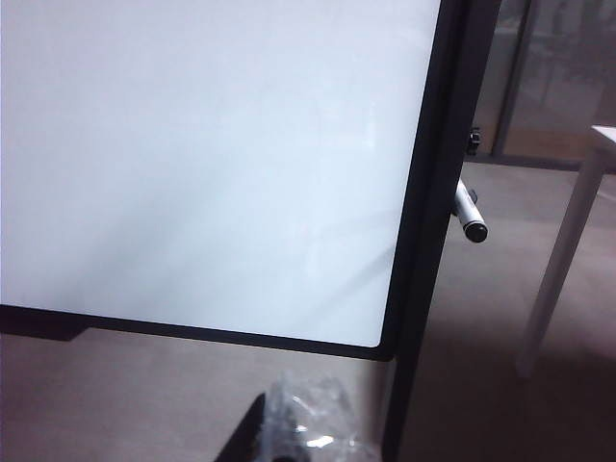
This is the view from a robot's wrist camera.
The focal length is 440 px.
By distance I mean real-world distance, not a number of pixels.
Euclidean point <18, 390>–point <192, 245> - 116 centimetres
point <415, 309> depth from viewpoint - 41 centimetres
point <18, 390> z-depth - 123 centimetres
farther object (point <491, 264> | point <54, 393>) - point <491, 264>
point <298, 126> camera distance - 35 centimetres
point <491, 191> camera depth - 270 centimetres
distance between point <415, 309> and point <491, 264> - 169 centimetres
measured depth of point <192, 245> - 42 centimetres
